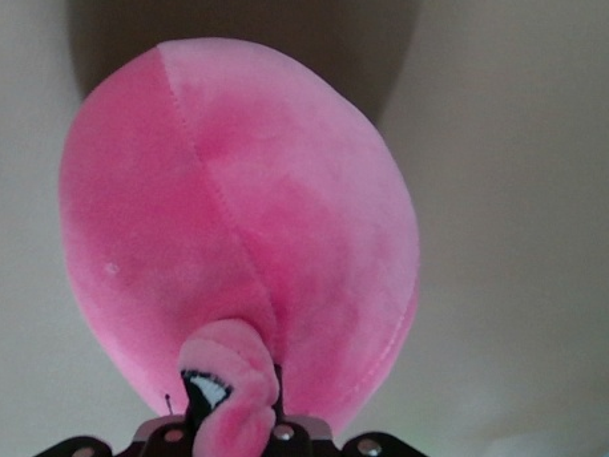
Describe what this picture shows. A rounded pink plush toy with a visible seam and a small black and white patch on its smaller part is at a dark gripper, against a plain pale background with a dark shadow.
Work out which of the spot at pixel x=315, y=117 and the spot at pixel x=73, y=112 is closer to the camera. spot at pixel x=315, y=117
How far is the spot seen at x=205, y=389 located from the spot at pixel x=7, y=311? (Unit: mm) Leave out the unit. 252
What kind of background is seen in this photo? A plain, pale grey surface
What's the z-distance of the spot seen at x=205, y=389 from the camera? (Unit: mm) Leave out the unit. 127
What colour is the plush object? Pink
